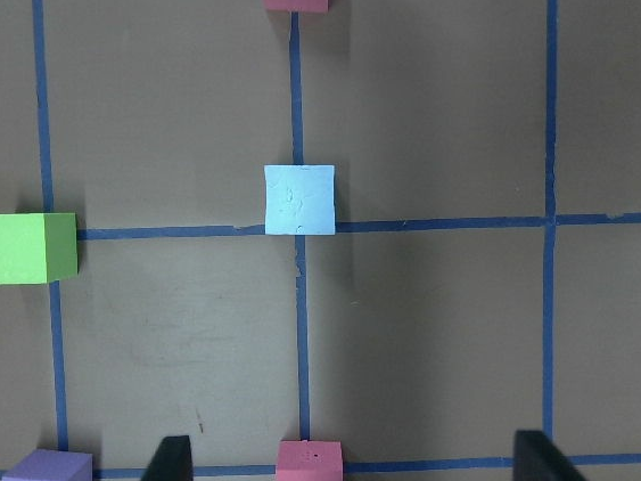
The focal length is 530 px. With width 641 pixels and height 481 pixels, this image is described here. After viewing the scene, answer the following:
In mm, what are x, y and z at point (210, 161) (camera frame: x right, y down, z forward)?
(-106, -76, 505)

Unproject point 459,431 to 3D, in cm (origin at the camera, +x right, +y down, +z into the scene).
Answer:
(13.7, 18.9, 52.0)

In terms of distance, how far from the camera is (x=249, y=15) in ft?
1.638

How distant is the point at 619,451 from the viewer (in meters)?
0.524

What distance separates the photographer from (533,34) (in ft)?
1.657

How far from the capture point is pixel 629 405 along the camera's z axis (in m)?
0.522

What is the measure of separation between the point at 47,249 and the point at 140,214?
9.0cm

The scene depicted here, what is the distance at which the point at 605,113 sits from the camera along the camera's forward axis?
50.9 cm

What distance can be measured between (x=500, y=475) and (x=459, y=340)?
14.3cm

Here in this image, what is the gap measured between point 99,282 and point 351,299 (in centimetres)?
24.5

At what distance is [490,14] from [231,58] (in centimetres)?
24.6

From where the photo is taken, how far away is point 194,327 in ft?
1.678

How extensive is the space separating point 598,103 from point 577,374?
26.2 cm

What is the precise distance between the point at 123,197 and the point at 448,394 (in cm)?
36.9

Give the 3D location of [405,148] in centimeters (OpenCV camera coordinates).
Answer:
(8.1, -8.7, 50.8)

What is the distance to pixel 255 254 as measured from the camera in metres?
0.509

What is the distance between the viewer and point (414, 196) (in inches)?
20.07

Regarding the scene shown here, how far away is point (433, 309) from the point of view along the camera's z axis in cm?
51.5
